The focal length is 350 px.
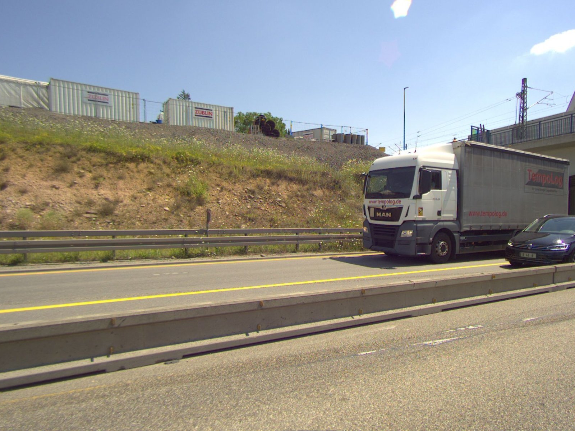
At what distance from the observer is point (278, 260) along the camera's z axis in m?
10.7

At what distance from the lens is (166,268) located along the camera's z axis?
9.08 metres

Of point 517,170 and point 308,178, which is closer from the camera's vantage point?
point 517,170

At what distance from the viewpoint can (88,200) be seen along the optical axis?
49.3 ft

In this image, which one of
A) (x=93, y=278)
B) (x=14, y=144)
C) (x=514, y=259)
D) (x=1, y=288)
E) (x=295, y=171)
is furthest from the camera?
(x=295, y=171)

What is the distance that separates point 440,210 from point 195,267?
25.0 feet

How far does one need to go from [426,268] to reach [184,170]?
42.8ft

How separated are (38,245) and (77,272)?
1.74 m

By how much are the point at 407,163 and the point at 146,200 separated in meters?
11.1

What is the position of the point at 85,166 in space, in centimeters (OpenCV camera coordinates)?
(-896, -211, 1638)

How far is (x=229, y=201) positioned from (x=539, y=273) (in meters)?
13.4

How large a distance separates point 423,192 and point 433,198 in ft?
1.51

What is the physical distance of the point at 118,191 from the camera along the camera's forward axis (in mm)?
15801

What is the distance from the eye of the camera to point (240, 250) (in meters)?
12.3

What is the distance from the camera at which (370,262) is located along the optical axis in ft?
34.8

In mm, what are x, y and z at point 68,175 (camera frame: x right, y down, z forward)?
(-9285, -1631, 15721)

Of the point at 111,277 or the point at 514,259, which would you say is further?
the point at 514,259

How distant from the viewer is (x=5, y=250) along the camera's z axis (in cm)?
910

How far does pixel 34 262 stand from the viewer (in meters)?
9.40

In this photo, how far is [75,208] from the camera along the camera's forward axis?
14.3 m

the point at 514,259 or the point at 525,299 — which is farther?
the point at 514,259

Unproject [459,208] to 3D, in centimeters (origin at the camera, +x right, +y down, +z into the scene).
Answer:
(573, -21, 1142)

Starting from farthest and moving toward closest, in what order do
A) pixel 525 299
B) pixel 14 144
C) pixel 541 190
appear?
1. pixel 14 144
2. pixel 541 190
3. pixel 525 299
